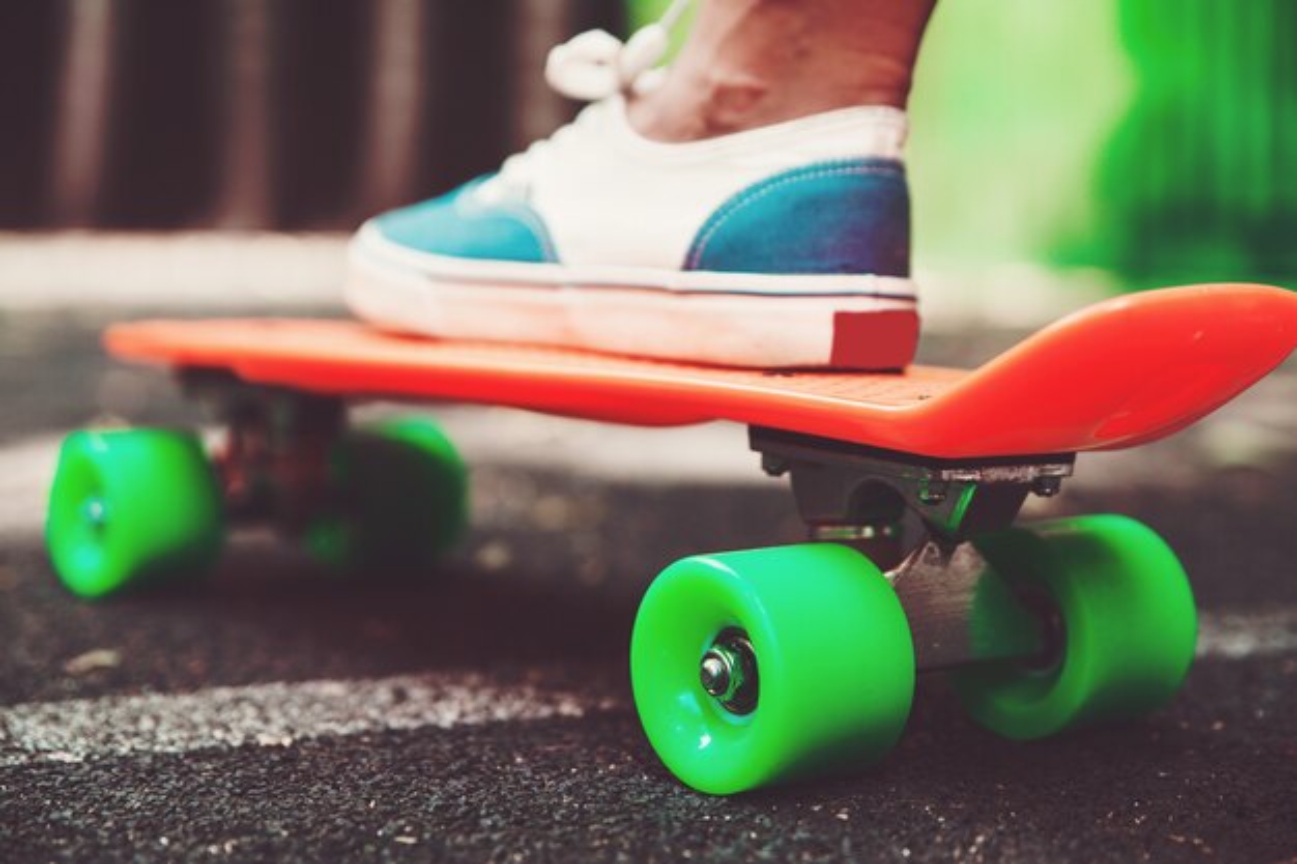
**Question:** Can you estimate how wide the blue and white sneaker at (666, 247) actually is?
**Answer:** 0.086 metres.

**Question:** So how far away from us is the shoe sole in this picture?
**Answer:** 0.690 metres.

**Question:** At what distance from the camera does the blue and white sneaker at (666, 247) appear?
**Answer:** 0.679 metres.

